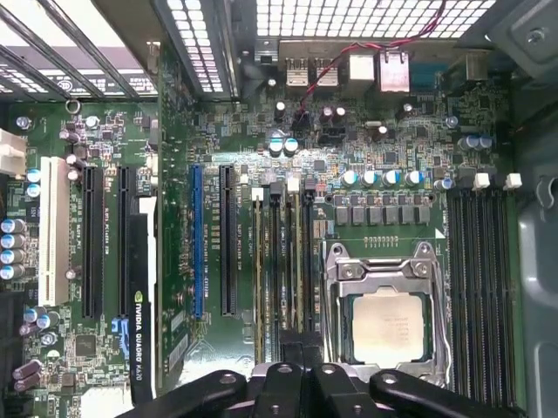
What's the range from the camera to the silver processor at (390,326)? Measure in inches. About 8.2 inches
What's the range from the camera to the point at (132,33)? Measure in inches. About 5.6 inches
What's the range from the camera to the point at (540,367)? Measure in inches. About 8.2 inches
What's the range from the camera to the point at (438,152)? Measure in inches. About 8.8 inches
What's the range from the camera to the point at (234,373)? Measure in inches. About 4.3 inches
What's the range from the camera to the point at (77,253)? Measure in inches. About 8.3 inches
